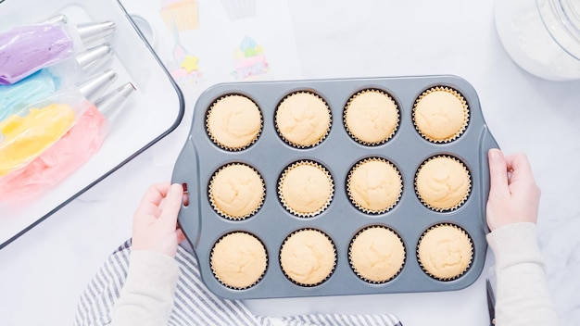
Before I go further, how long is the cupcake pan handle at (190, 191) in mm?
Based on the photo, the length of the cupcake pan handle at (190, 191) is estimated at 135 mm.
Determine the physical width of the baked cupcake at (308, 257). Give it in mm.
The baked cupcake at (308, 257) measures 71 mm across.
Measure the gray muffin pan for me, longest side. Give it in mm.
The real-world length of the gray muffin pan comes to approximately 391 mm.
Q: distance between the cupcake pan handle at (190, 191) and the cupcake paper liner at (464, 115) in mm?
Going straight from the cupcake pan handle at (190, 191) to the cupcake paper liner at (464, 115) covers 353 mm.
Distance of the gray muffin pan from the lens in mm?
The estimated depth of the gray muffin pan from the camera is 1022 mm.
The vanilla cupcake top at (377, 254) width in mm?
Edge to edge, the vanilla cupcake top at (377, 254) spans 70 mm.
